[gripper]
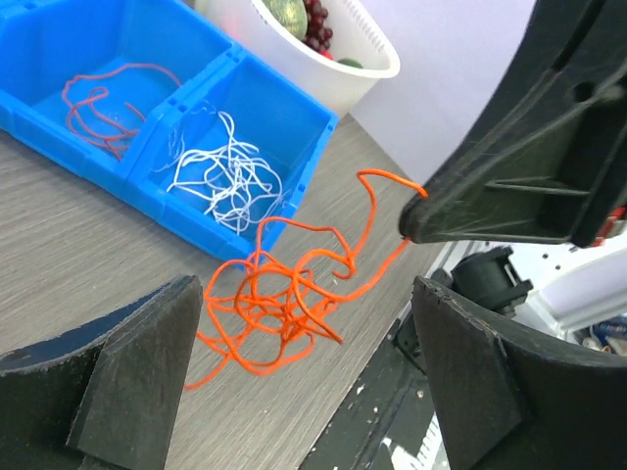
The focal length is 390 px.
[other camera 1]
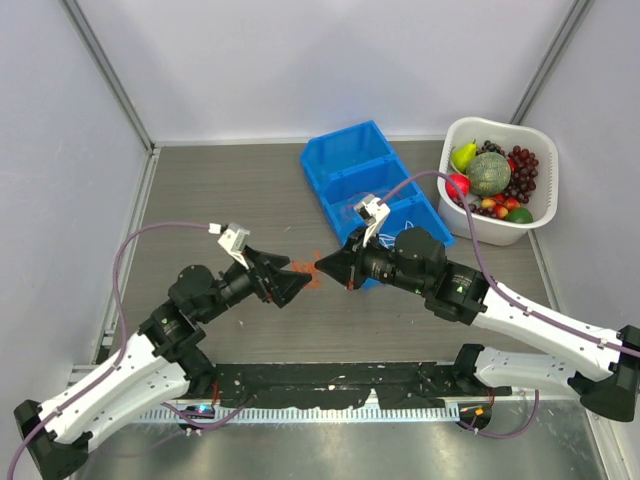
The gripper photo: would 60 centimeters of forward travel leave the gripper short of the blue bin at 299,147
no

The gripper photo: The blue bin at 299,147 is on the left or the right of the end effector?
left

